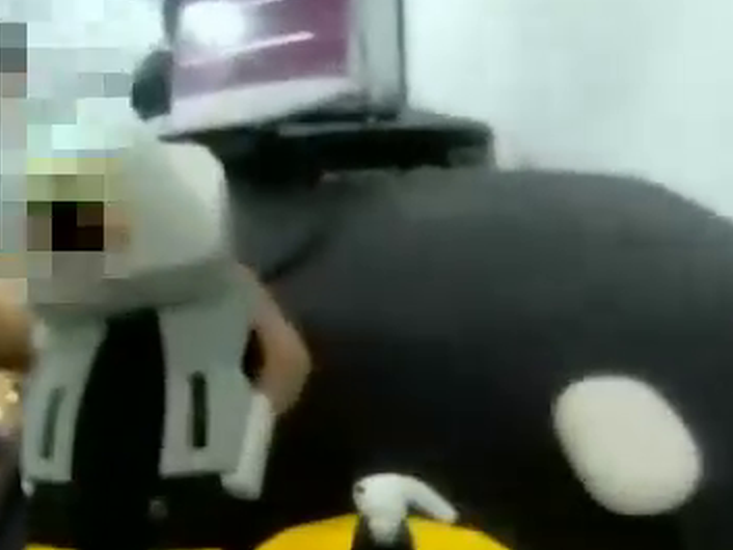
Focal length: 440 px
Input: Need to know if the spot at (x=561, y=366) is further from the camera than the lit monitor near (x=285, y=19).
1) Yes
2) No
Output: 2
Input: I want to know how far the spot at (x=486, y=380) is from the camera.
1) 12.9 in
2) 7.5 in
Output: 2
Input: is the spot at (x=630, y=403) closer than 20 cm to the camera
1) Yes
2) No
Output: 1
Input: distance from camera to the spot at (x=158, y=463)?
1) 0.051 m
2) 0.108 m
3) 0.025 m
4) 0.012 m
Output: 2
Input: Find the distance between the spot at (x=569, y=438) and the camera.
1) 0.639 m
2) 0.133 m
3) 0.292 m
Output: 2
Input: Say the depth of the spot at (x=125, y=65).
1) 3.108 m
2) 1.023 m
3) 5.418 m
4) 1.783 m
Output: 4
